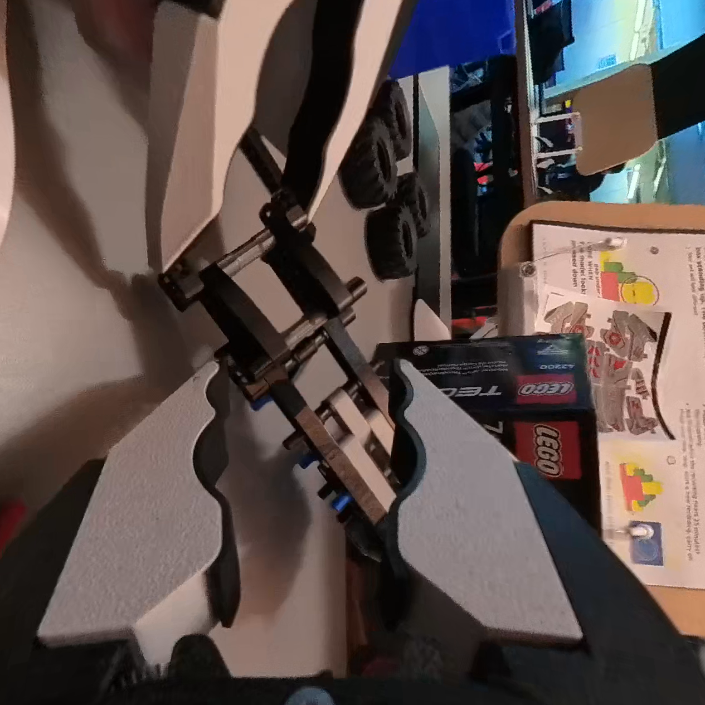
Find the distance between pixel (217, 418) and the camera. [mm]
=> 99 millimeters.
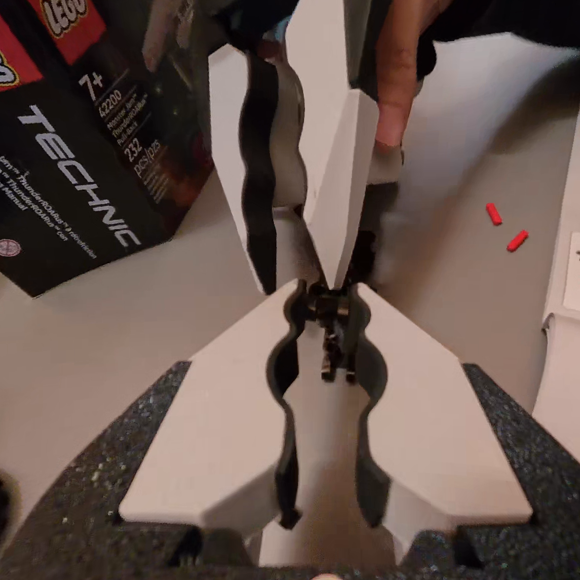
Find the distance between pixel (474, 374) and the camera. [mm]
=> 87 millimeters.
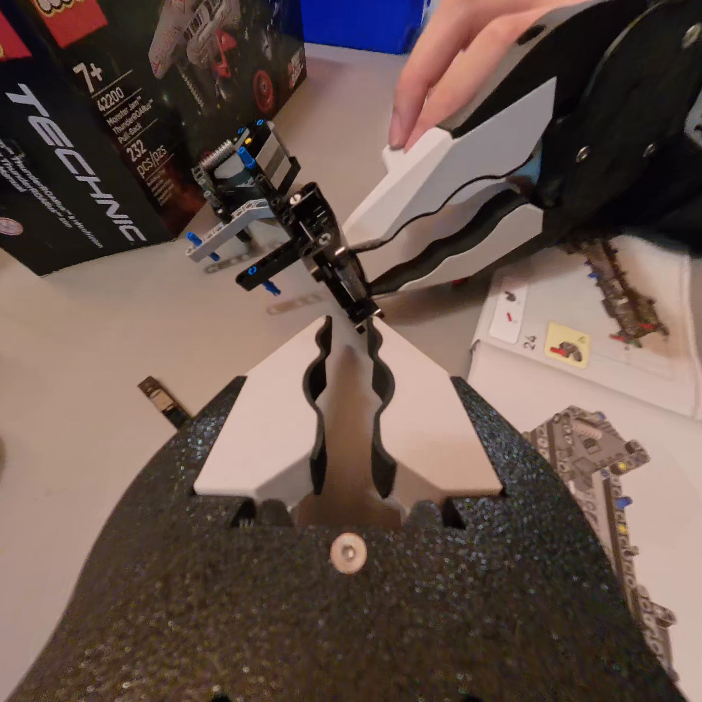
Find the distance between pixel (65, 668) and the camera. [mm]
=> 41 millimeters.
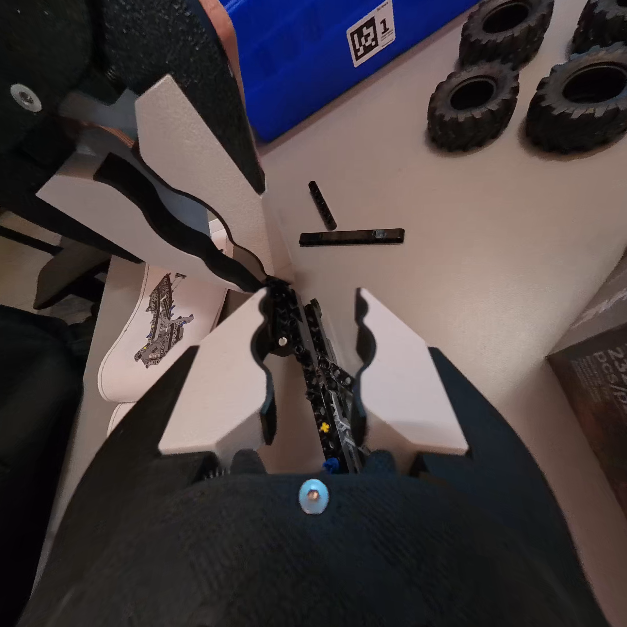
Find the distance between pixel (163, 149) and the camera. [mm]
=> 84 millimeters.
